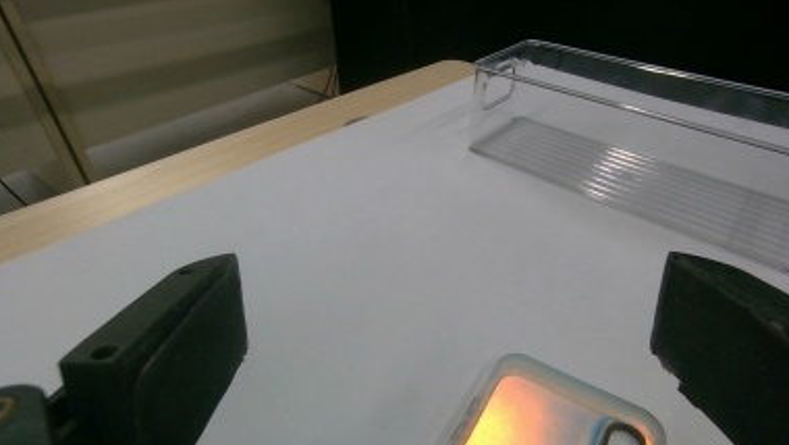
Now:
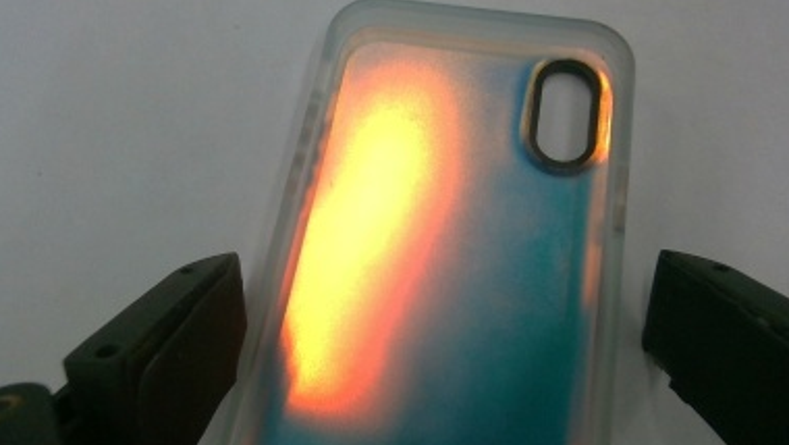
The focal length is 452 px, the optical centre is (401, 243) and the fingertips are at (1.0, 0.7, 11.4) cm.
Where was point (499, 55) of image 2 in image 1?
[586, 407]
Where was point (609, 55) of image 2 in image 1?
[653, 430]
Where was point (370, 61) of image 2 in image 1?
[512, 385]
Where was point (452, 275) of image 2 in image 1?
out of view
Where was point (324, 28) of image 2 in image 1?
[492, 360]
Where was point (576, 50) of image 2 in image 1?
[634, 421]
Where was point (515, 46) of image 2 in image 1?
[597, 406]
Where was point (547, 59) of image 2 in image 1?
[615, 420]
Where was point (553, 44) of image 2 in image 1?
[620, 413]
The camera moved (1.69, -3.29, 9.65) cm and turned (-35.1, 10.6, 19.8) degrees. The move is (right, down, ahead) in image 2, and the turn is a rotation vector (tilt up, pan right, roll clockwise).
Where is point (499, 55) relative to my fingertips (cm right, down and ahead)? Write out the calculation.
Same point in image 1: (586, 407)
Lens distortion: small, but the shift is too small to rely on once the turn is undone
Depth ≈ 11.9 cm
Right of the camera = (x − centre x) × depth ÷ focal length = (499 − 401) × 11.9 ÷ 452 = 2.6 cm
Down from the camera = (y − centre y) × depth ÷ focal length = (55 − 243) × 11.9 ÷ 452 = -4.9 cm
From the fingertips = (right, down, depth) − fingertips = (2.6, -4.9, 11.9) − (1.0, 0.7, 11.4) = (1.6, -5.6, 0.5) cm
Between the fingers? no
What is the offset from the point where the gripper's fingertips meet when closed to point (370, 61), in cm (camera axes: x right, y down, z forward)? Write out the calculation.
Same point in image 1: (512, 385)
Lens distortion: small
Corrected for the turn = (512, 385) rotated by (35.1, -10.6, -19.8) degrees = (419, 72)
Disparity in x = 419 − 370 = 49 px
Pixels from centre = 419 − 401 = 18 px
Depth = (focal length × move right − pixels from centre × move ahead) ÷ disparity = (452 × 1.69 − 18 × 9.65) ÷ 49 = (763.88 − 173.7) ÷ 49 = 590.18 ÷ 49 = 12.0 cm
Right of the camera = (x − centre x) × depth ÷ focal length = (370 − 401) × 12.0 ÷ 452 = -0.8 cm
Down from the camera = (y − centre y) × depth ÷ focal length = (61 − 243) × 12.0 ÷ 452 = -4.8 cm
From the fingertips = (right, down, depth) − fingertips = (-0.8, -4.8, 12.0) − (1.0, 0.7, 11.4) = (-1.8, -5.5, 0.6) cm
Between the fingers? no
